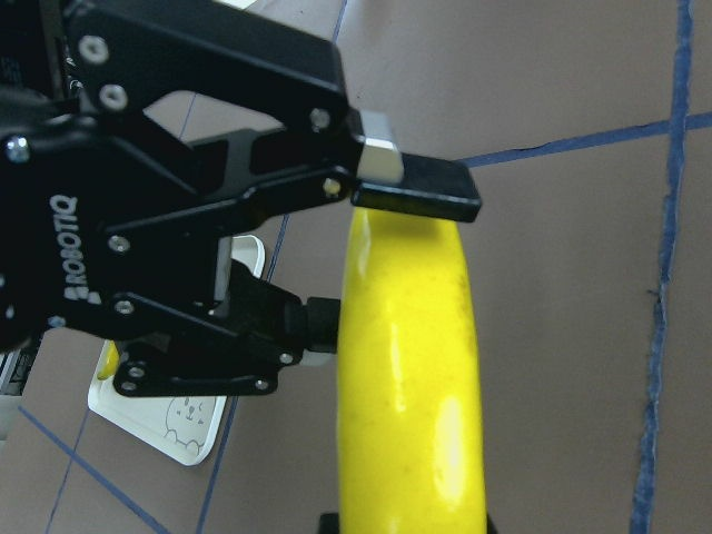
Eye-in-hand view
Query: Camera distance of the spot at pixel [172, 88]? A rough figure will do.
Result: 12 centimeters
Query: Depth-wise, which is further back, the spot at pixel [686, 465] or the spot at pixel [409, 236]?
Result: the spot at pixel [686, 465]
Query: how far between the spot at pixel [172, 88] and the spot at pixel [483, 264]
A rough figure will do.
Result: 30 centimeters
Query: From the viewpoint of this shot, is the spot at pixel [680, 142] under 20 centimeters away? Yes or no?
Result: no
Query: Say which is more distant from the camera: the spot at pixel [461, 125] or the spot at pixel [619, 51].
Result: the spot at pixel [461, 125]
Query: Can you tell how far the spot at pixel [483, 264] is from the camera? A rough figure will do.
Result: 39 centimeters
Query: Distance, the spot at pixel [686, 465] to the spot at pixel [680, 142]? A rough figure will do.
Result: 19 centimeters
